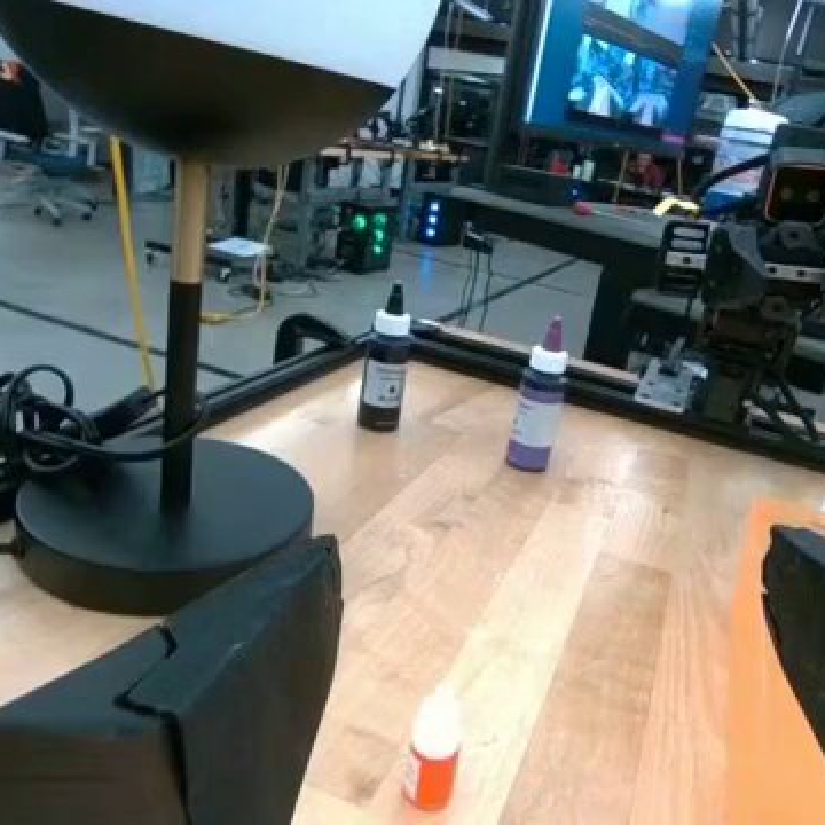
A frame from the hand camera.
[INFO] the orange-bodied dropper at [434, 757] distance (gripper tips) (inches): 8
